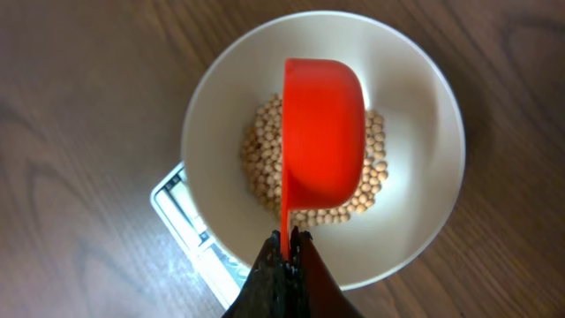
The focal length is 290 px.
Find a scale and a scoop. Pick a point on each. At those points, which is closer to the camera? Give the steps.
Scale: pixel (224, 273), depth ≈ 26.1 cm
Scoop: pixel (322, 95), depth ≈ 9.6 cm
Compare the depths: 9.6 < 26.1
Answer: scoop
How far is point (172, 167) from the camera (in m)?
0.29
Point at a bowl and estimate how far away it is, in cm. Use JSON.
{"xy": [365, 246], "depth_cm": 18.9}
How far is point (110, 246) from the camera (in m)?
0.30
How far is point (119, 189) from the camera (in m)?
0.30
